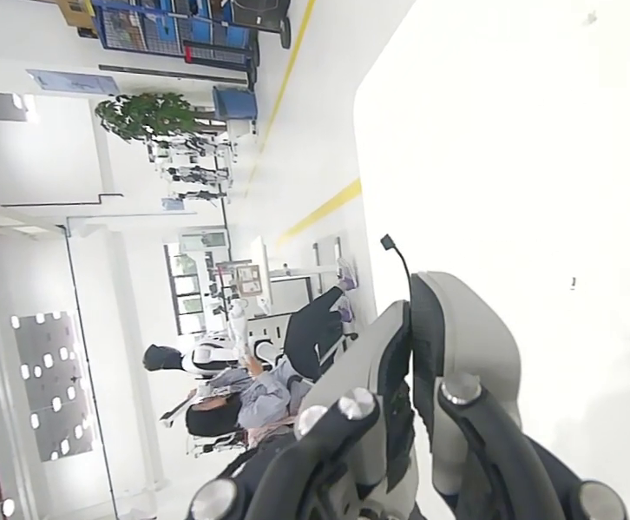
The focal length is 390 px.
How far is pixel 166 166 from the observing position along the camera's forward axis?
6.503 m

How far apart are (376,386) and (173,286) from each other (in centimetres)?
689.9

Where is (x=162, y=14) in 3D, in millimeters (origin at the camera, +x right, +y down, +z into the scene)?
(-1358, -2351, 4488)

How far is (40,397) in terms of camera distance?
6.506 m

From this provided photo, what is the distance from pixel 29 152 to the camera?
6.595m

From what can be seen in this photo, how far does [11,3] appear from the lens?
4840 millimetres

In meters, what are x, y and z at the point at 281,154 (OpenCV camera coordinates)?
(-0.292, -1.147, 4.655)

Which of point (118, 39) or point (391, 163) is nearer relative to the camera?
point (391, 163)

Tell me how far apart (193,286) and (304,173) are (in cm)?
348.8

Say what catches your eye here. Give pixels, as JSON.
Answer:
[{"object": "black zip tie", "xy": [388, 243]}]

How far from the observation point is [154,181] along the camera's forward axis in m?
6.725

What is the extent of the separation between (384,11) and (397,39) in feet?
5.999

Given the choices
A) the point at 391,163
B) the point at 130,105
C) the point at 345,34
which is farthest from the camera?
the point at 130,105

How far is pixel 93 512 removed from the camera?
6.393 m

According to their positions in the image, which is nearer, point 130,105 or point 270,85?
point 270,85

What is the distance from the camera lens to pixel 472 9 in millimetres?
394

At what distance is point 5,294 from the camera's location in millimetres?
6773

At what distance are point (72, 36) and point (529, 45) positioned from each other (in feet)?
18.443
